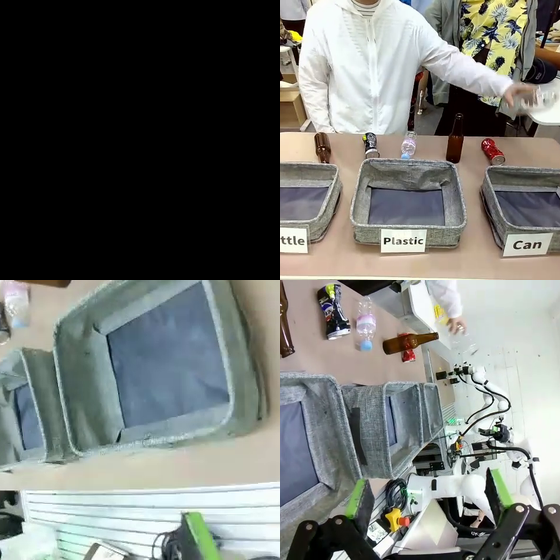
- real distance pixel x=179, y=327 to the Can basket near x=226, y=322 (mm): 123
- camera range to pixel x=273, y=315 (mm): 369
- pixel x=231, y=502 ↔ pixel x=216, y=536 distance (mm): 76
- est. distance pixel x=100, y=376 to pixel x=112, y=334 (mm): 74
